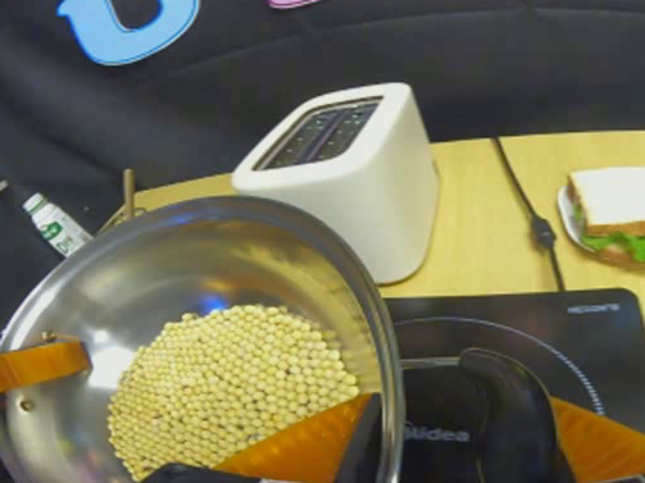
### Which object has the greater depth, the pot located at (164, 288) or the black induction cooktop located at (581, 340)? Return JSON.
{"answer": "pot"}

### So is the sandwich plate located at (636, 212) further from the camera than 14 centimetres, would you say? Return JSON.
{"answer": true}

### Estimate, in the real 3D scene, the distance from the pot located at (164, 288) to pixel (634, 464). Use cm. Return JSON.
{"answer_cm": 28.1}

